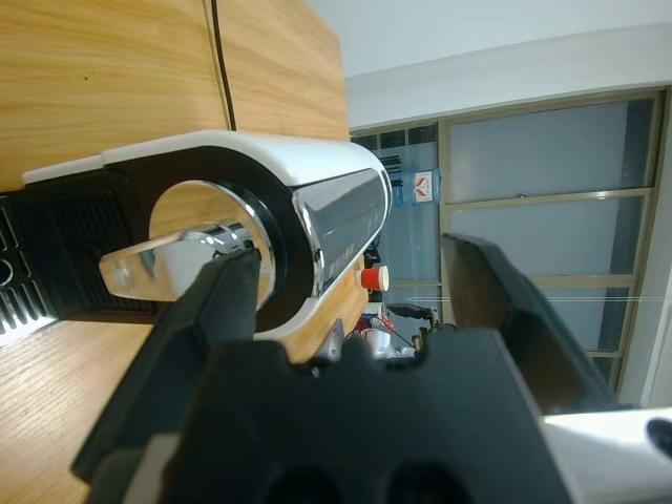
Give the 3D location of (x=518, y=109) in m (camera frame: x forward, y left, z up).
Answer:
(2.065, -1.167, 1.081)

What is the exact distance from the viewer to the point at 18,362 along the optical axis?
19.9 centimetres

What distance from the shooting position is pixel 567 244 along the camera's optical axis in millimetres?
2268

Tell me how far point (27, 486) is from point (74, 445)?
0.118ft

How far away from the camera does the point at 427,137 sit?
2.279 metres

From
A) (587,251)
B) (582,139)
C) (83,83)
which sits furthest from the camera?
(587,251)

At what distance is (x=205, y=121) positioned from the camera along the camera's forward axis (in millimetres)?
371

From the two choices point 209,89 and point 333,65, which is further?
point 333,65

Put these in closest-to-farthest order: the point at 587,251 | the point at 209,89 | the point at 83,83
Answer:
the point at 83,83
the point at 209,89
the point at 587,251

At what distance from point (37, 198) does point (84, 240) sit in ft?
0.122

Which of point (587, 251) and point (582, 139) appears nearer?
point (582, 139)

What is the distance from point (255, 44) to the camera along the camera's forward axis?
0.475 metres

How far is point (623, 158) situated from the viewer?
2004mm

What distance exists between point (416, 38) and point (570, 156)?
1.277 metres

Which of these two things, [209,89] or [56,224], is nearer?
[56,224]

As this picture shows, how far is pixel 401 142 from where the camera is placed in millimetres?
2338

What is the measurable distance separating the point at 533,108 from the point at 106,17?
8.066ft

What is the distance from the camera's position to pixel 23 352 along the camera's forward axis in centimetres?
20.2

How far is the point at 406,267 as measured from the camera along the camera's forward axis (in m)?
2.621

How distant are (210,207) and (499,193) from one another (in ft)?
8.229

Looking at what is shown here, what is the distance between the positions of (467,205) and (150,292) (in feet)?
8.196

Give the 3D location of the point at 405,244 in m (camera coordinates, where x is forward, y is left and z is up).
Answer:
(2.551, -0.516, 0.230)

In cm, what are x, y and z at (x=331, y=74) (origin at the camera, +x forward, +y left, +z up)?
(79.8, 3.0, 50.8)
